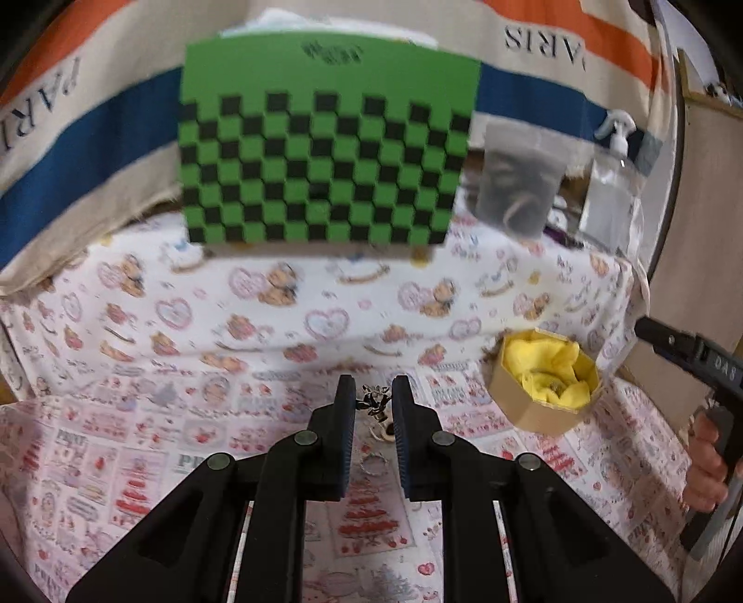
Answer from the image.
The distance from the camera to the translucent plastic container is twenty-two centimetres.
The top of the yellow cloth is four centimetres above the table.
